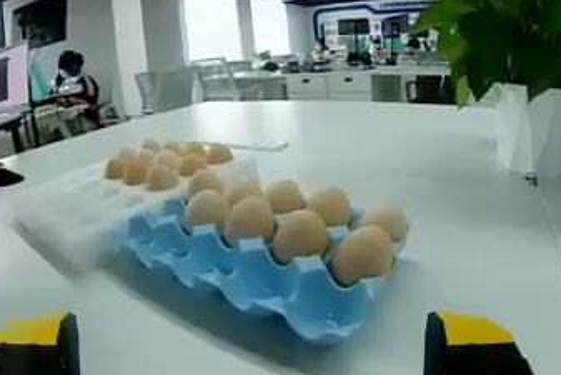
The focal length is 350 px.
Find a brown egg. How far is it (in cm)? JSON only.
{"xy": [252, 217], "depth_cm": 26.7}
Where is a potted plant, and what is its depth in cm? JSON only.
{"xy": [533, 25], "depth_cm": 29.5}
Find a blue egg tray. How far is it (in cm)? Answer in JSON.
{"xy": [325, 312], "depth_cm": 20.3}
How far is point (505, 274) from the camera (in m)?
0.21
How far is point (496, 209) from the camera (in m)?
0.32
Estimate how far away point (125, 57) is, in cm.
449.3
